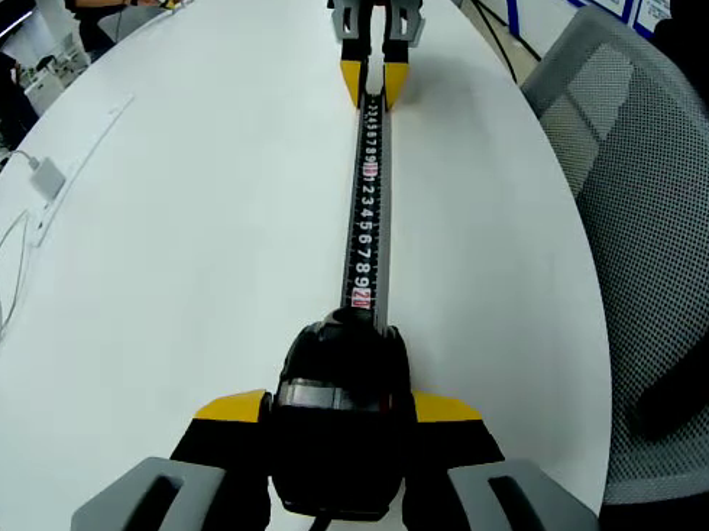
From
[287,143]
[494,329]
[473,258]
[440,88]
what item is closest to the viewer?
[494,329]

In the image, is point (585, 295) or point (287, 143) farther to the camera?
point (287, 143)

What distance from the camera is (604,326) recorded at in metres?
0.166

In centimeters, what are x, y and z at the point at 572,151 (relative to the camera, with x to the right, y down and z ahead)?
(23.3, -11.8, 24.8)

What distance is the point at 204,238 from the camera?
0.708ft

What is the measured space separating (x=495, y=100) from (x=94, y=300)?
0.448m

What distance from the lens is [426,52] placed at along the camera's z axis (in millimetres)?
334

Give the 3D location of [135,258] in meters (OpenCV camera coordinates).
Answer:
(-0.186, -0.004, 0.211)

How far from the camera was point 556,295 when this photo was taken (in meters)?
0.181

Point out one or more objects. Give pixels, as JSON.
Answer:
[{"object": "grey mesh office chair", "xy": [673, 222]}]

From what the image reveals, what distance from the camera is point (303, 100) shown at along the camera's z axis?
290 millimetres

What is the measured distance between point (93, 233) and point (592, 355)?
451 mm

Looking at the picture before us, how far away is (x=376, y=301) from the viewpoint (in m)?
0.183

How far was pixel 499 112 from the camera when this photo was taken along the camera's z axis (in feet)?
0.879

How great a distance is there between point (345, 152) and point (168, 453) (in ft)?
0.874

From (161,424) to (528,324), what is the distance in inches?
9.82

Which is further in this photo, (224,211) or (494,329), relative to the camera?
(224,211)

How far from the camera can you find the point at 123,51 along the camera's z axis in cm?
56.7
